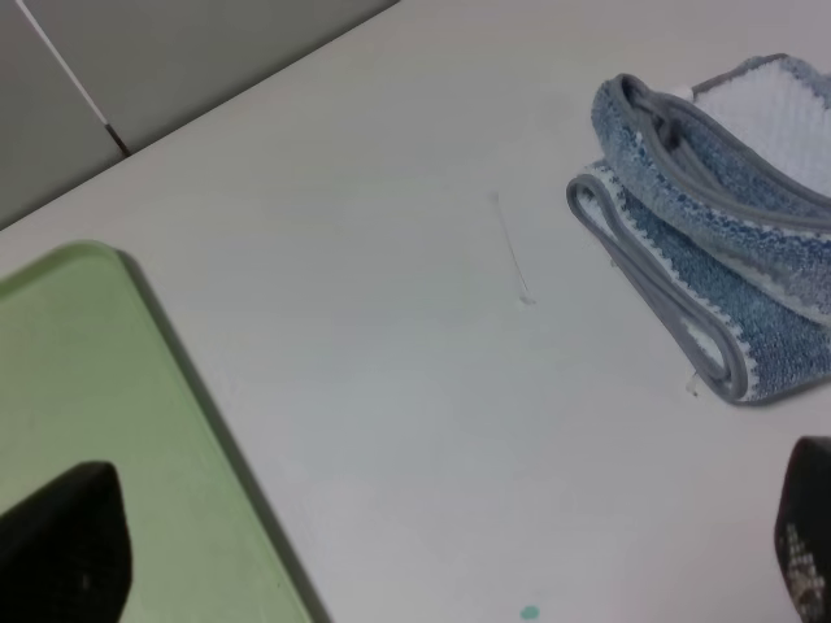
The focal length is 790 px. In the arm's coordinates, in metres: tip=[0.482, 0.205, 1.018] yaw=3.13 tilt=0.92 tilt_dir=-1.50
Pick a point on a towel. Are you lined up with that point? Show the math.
Towel: pixel (705, 200)
Where the gripper would land if lowered straight down: below the image
Error right in the image ≈ 0.120 m
Error up in the image ≈ 0.209 m
Image right, in the arm's axes = (cos(yaw), sin(yaw)) = (cos(3.13), sin(3.13)) = (-1.000, 0.012)
Image up, in the arm's axes = (-sin(yaw), cos(yaw)) = (-0.012, -1.000)
Move = error right × image right + error up × image up = 0.120 × (-1.000, 0.012) + 0.209 × (-0.012, -1.000) = (-0.123, -0.208) m
New position = tip + move = (0.482, 0.205) + (-0.123, -0.208) = (0.359, -0.003) m
Length of the move = √((-0.123)² + (-0.208)²) = 0.242 m
Lined up (within 0.02 m)? 0.242 ≥ 0.02, so no
